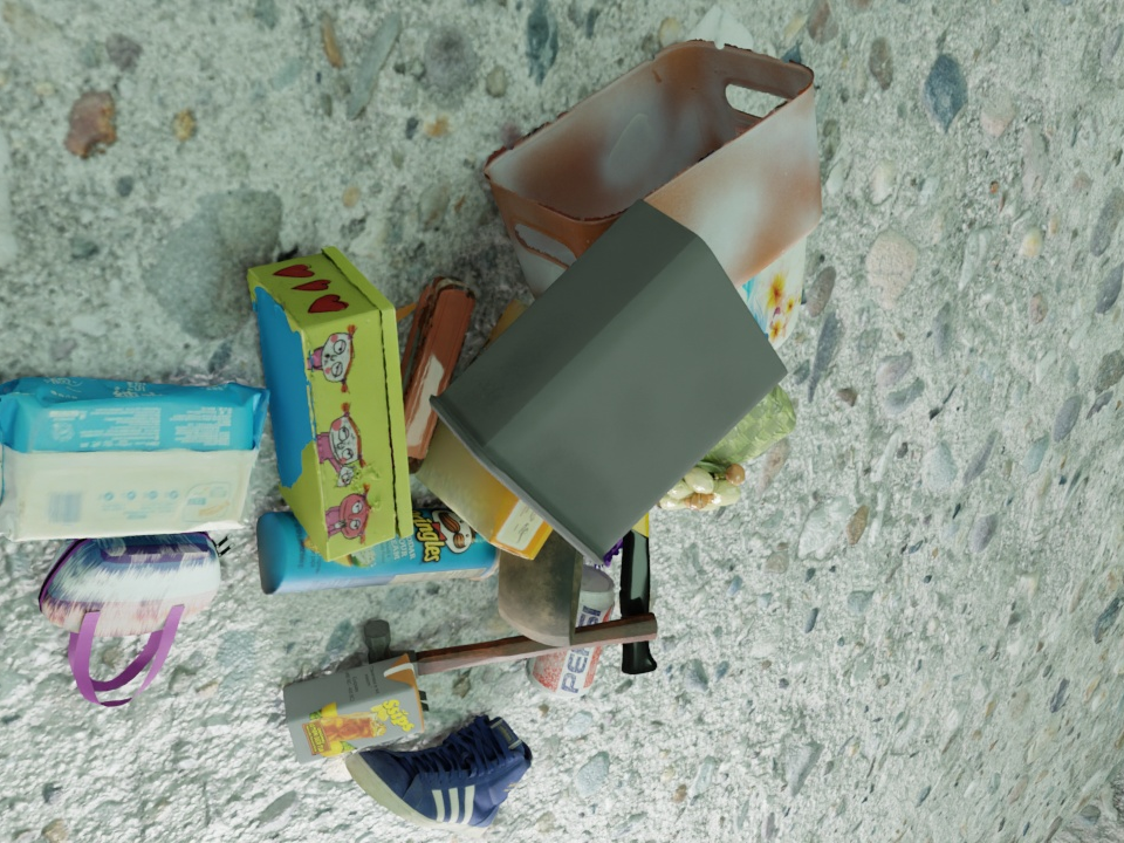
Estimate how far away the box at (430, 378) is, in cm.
95.7
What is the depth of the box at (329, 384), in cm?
85.4
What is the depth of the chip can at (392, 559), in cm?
98.4
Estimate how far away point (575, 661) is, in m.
1.155
